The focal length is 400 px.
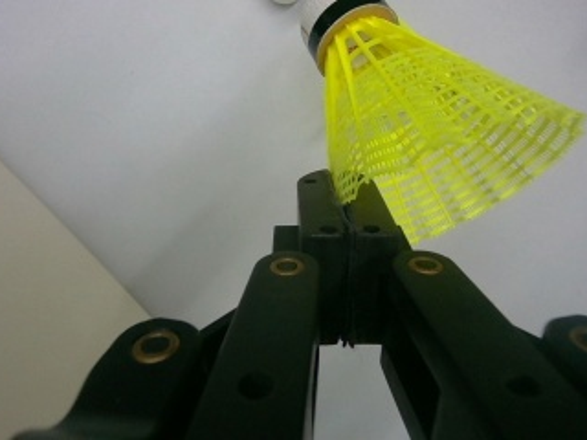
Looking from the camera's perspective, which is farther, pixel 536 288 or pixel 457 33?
pixel 457 33

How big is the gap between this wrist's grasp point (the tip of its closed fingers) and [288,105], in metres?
0.14

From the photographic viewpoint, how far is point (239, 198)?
22.2 centimetres

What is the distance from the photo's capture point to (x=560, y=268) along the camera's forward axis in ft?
0.72

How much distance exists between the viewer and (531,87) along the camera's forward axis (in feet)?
0.76

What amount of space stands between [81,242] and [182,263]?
0.06 meters

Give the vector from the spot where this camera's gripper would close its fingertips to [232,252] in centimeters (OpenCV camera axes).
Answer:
(-4.1, 2.2, 11.0)

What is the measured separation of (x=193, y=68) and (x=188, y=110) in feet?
0.09

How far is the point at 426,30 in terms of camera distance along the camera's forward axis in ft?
0.78

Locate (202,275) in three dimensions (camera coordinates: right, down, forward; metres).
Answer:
(-0.049, 0.030, 0.216)

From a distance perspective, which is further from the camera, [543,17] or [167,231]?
[543,17]

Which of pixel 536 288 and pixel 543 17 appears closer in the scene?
pixel 536 288

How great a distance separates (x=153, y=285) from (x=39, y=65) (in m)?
0.14

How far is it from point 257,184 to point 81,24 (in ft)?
0.47

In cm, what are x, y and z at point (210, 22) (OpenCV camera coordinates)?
(-4.9, -11.7, 23.7)

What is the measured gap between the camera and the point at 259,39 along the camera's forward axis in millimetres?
236

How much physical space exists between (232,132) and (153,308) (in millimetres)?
106

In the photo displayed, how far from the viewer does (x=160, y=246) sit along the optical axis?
21.8cm

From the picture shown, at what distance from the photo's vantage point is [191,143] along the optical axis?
22.6 cm

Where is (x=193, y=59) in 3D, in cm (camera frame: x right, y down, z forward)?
(-5.8, -9.4, 23.4)

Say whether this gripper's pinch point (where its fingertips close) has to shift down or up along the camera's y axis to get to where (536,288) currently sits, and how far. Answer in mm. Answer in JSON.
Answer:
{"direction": "down", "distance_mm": 43}

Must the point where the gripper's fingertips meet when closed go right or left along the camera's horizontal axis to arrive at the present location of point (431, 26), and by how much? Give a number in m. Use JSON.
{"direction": "right", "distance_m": 0.076}

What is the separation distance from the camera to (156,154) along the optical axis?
225 mm

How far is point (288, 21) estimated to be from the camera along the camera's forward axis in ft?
0.78
